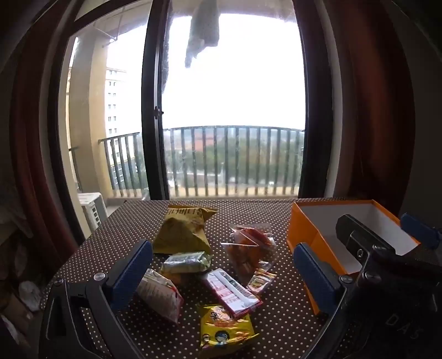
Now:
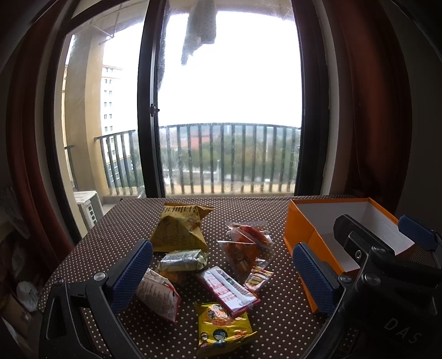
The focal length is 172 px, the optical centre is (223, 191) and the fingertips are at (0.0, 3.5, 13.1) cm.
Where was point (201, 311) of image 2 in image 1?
[203, 313]
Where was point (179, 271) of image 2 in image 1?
[182, 273]
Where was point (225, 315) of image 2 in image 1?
[227, 317]
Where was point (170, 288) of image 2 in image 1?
[173, 290]
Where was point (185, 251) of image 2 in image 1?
[189, 253]
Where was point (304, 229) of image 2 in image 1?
[307, 230]
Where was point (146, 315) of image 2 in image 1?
[148, 316]
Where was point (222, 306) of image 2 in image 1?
[225, 308]
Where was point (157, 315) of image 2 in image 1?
[160, 316]
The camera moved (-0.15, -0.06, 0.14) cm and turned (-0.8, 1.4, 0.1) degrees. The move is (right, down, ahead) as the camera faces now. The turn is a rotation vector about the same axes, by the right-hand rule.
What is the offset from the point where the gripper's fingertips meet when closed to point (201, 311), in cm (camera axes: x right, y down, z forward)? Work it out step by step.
In image 1: (203, 313)
Lens distortion: too large to triangulate
Estimated depth ≈ 22.1 cm
Right of the camera ≈ -3.6 cm
Down from the camera ≈ 19.2 cm
From the fingertips = (right, down, depth) - fingertips = (-3.6, 19.2, 22.1) - (0.0, 3.5, 13.1) = (-3.6, 15.7, 9.0) cm
Between the fingers? no
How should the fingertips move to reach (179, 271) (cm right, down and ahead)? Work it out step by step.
In image 1: (182, 273)
Lens distortion: too large to triangulate
Estimated depth ≈ 29.3 cm
Right of the camera ≈ -8.5 cm
Down from the camera ≈ 15.3 cm
From the fingertips = (right, down, depth) - fingertips = (-8.5, 15.3, 29.3) - (0.0, 3.5, 13.1) = (-8.5, 11.8, 16.2) cm
Between the fingers? no
